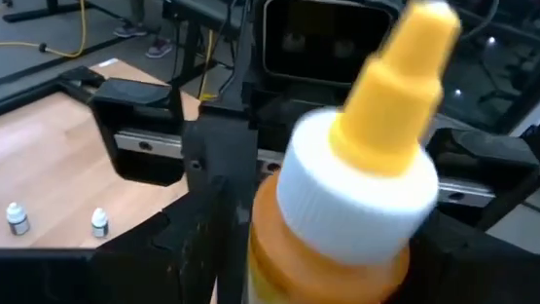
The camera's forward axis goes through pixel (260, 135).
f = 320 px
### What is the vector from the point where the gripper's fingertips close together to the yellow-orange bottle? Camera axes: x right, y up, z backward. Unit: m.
0.005, 0.007, 0.055

